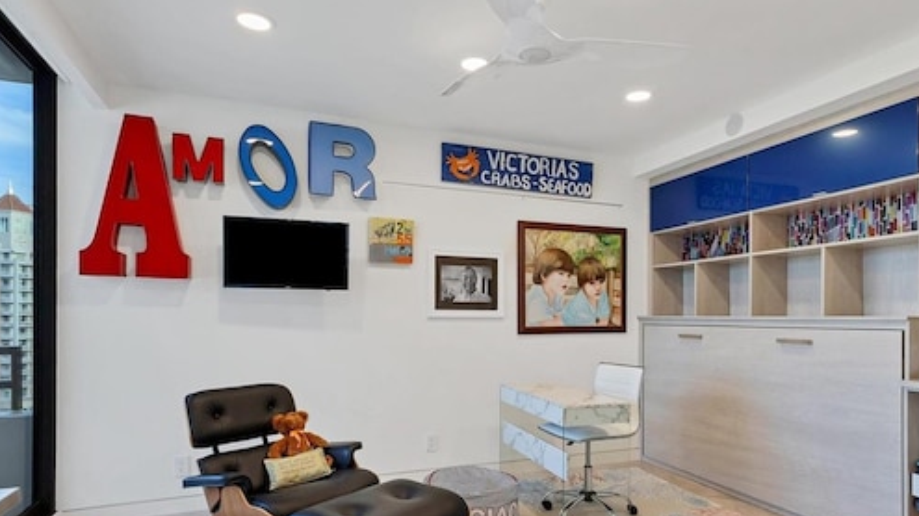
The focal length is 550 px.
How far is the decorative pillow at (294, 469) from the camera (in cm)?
279.1
